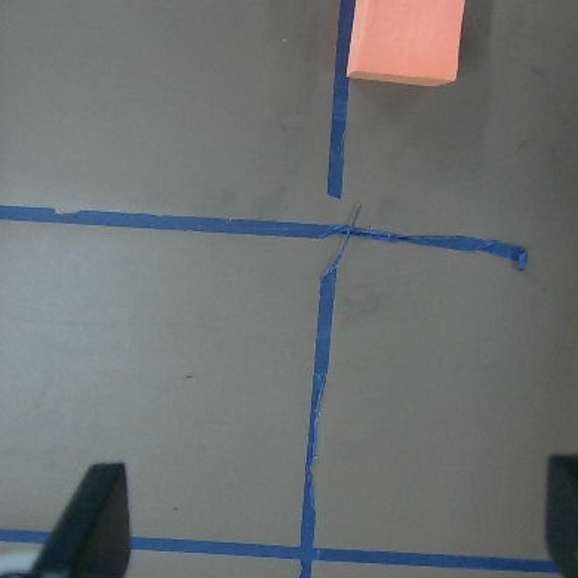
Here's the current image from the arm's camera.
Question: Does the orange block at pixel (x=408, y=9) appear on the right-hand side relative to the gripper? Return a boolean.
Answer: True

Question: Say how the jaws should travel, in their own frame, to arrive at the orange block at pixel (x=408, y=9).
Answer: 58 mm to the right / 158 mm up / 253 mm forward

